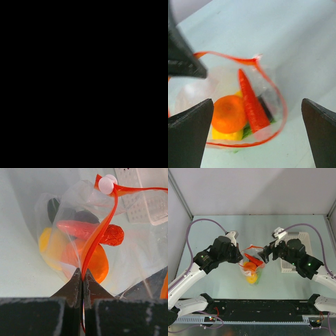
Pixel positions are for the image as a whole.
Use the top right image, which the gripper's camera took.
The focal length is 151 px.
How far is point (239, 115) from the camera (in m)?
0.287
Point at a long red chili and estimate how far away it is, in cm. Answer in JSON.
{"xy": [251, 101], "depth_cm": 28.7}
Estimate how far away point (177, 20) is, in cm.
64.3
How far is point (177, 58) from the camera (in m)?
0.200
